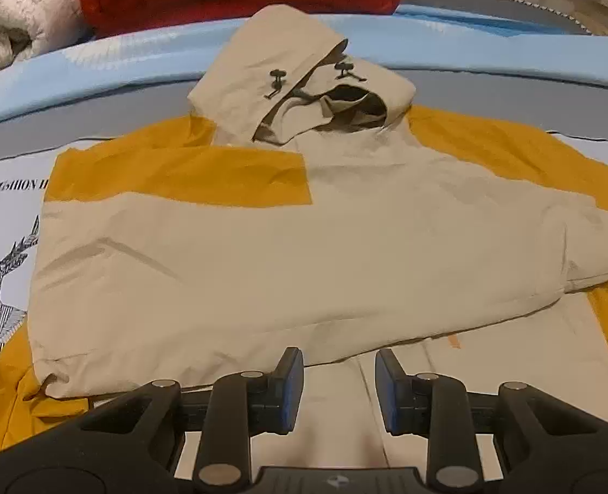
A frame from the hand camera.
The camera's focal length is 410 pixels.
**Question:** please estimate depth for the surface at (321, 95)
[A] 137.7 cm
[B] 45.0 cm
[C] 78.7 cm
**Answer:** [B]

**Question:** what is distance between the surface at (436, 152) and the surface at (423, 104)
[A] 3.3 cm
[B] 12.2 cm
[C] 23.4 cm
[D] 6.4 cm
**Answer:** [B]

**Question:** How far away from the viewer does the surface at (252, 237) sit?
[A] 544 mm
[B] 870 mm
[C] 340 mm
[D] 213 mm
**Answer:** [C]

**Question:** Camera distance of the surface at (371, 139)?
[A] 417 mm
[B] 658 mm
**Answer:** [A]

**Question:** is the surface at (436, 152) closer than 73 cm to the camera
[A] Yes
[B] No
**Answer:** [A]

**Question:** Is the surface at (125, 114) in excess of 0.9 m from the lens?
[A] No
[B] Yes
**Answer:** [A]

